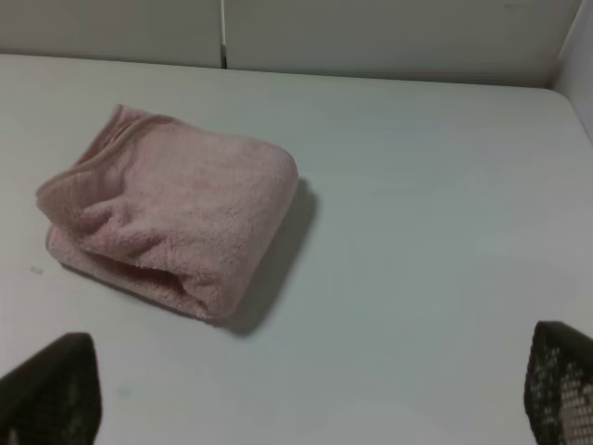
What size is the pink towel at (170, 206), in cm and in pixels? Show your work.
True span: about 16.0 cm
Edge pixels: (71, 166), (269, 246)
Span in pixels = sqrt((269 - 71)^2 + (246 - 166)^2) = 214 px
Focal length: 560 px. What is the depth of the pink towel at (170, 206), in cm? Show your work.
Distance = focal length * true span / span in pixels = 560 * 16.0 / 214 = 41.9 cm
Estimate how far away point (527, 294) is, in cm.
46.2
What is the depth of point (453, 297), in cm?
45.4
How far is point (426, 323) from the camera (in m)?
0.435
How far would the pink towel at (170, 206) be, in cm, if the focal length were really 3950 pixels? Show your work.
Distance = focal length * true span / span in pixels = 3950 * 16.0 / 214 = 295.3 cm
